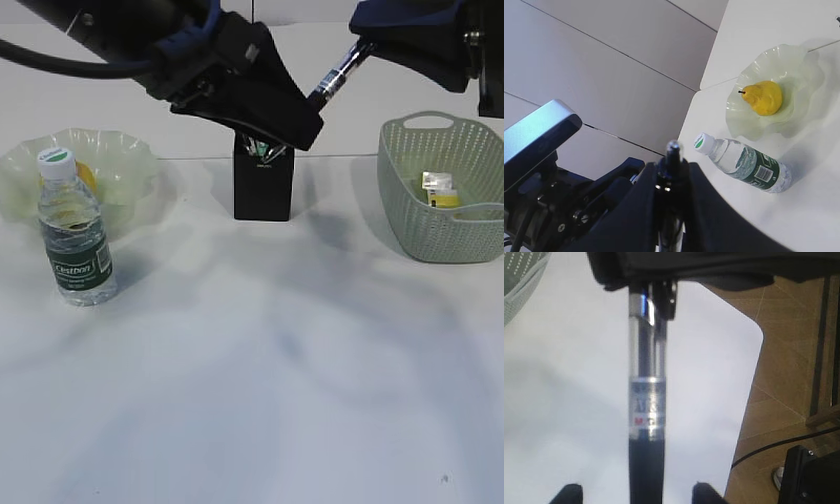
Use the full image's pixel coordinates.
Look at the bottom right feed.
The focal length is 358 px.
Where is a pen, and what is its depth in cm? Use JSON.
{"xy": [646, 470], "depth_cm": 10.1}
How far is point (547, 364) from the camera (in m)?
0.45
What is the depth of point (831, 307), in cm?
264.7
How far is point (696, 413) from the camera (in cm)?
51.8
